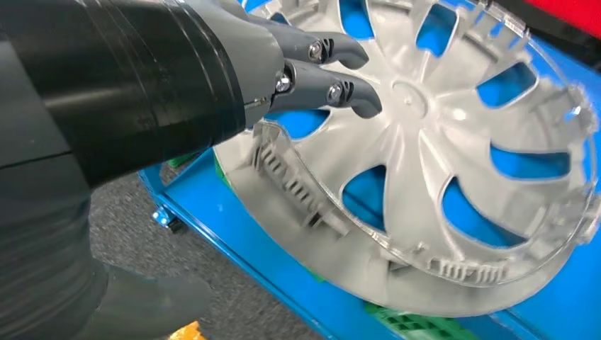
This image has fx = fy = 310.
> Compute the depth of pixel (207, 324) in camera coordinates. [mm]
952 millimetres
